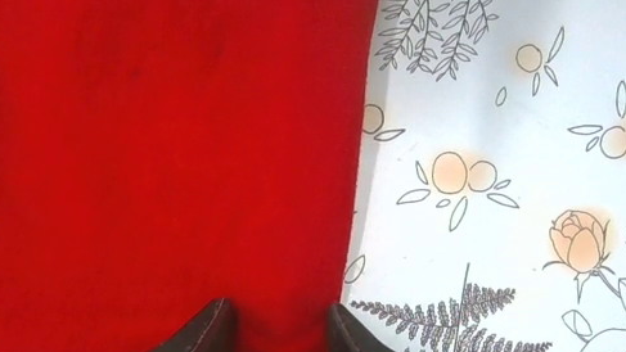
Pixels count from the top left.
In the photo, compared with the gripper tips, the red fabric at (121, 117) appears higher.
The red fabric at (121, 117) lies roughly 7.5 centimetres from the fingertips.
